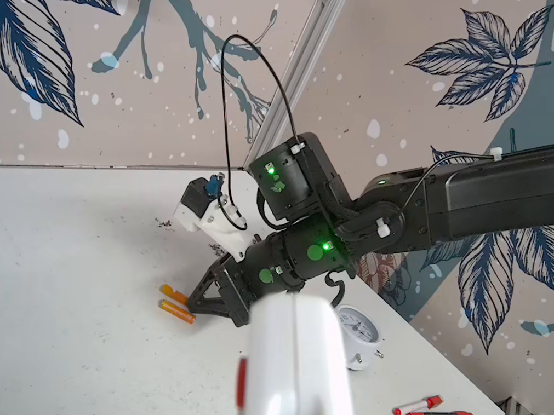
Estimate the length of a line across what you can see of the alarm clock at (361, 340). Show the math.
Real size: about 8.5 cm
Edges: (355, 308), (367, 367)
Size in pixels = sqrt((367 - 355)^2 + (367 - 308)^2) = 60 px
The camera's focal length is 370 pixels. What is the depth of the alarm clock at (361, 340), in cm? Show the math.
Distance from the camera = focal length * real size / size in pixels = 370 * 8.5 / 60 = 52.4 cm
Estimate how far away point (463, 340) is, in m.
0.727
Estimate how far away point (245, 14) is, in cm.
66.7
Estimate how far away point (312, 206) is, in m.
0.348
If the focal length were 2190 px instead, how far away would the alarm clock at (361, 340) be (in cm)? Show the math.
Distance from the camera = focal length * real size / size in pixels = 2190 * 8.5 / 60 = 310.2 cm
